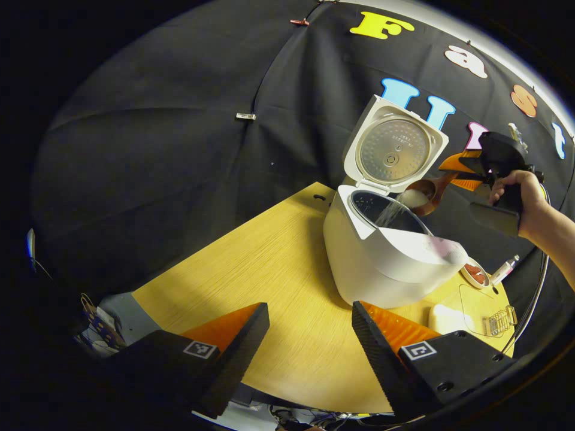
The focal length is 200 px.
**Question:** Camera distance of point (218, 139)? Report lengths in cm. Number only.
**Answer:** 72.1

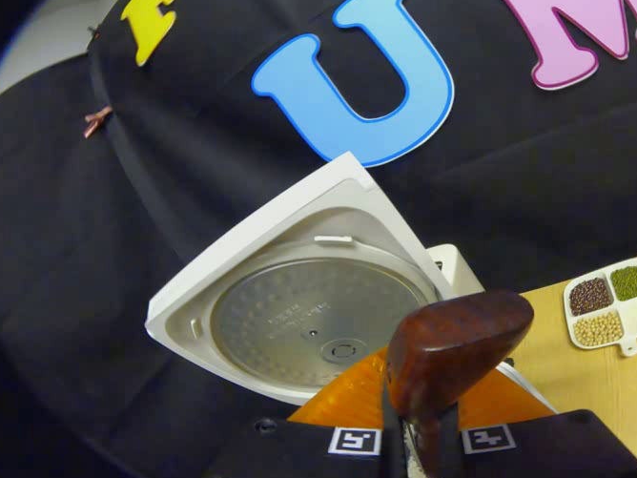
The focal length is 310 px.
**Question:** Camera distance of point (248, 143)? Report lengths in cm. Number only.
**Answer:** 61.0

